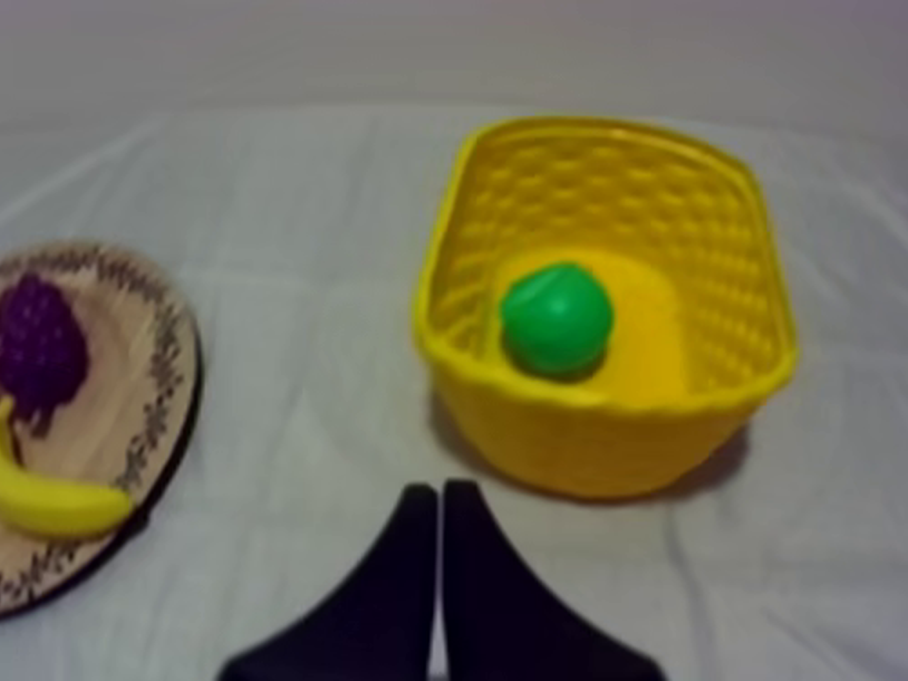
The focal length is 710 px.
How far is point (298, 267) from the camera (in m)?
0.475
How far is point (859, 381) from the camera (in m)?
0.416
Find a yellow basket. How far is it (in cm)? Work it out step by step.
Location: (618, 439)
Endpoints: (422, 264), (797, 358)
Apparent size = √((797 − 422)² + (358 − 264)²) = 387 px
Real size ≈ 17.9 cm
Depth = focal length × real size / apparent size = 710 × 17.9 / 387 = 32.8 cm
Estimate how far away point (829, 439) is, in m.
0.388
